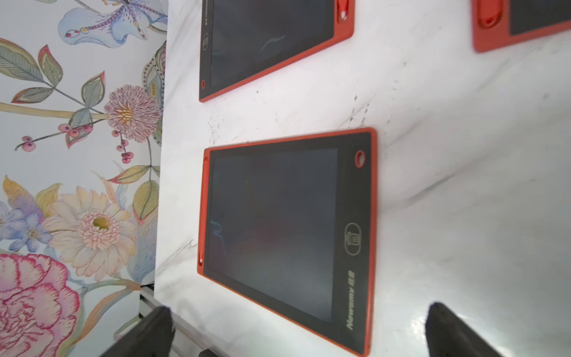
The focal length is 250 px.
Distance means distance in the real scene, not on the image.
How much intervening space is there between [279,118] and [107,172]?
343 mm

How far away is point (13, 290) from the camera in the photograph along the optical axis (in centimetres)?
35.0

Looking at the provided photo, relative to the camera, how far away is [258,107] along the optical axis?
261 millimetres

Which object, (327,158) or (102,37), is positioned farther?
(102,37)

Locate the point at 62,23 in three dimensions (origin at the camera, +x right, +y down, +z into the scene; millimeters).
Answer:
(-328, -212, 389)

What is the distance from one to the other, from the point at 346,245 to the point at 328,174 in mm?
52

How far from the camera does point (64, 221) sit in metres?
0.388

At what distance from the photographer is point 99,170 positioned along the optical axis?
419mm

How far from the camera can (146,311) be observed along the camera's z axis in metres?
0.431

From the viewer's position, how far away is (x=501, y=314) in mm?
121

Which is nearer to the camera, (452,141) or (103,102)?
(452,141)

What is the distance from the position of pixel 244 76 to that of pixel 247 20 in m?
0.056

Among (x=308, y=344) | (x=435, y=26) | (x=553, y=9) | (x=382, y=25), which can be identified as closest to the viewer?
(x=553, y=9)

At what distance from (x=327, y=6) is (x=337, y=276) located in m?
0.197

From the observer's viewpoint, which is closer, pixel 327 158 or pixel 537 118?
pixel 537 118

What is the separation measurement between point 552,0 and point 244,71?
0.234 meters

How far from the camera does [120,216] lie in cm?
43.8

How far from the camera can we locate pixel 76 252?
39.7 centimetres

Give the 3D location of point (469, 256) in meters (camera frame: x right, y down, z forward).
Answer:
(0.099, 0.039, 0.131)

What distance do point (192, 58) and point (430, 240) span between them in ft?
1.193

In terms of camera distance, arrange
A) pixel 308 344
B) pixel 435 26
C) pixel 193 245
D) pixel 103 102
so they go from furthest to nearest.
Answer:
pixel 103 102
pixel 193 245
pixel 308 344
pixel 435 26

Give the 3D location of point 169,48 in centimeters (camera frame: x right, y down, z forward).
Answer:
(-18.7, -19.7, 42.3)

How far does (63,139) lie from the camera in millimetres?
388
